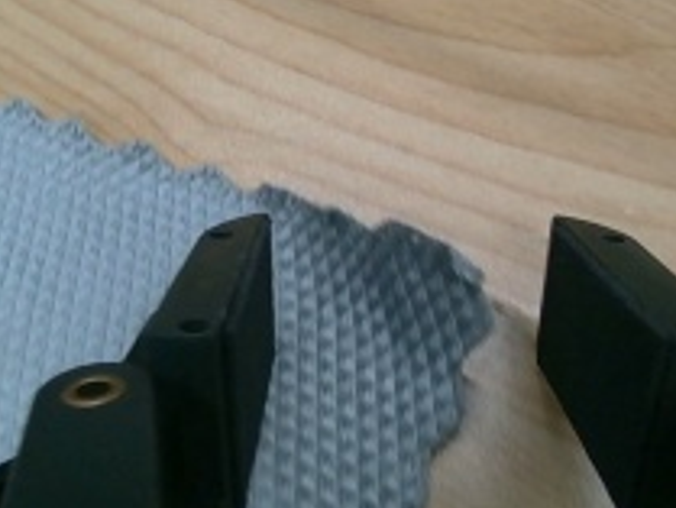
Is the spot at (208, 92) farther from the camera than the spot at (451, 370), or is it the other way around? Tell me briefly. The spot at (208, 92), I'd say.
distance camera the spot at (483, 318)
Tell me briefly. Maybe 11cm.
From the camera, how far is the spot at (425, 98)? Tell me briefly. Maybe 13cm.
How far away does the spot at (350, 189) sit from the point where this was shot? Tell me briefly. Roughly 12cm.
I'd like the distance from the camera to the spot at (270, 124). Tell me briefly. Roughly 13cm.
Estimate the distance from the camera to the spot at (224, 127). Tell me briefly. 13cm from the camera.
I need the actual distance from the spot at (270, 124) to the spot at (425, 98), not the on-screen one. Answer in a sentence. My estimate is 3cm.
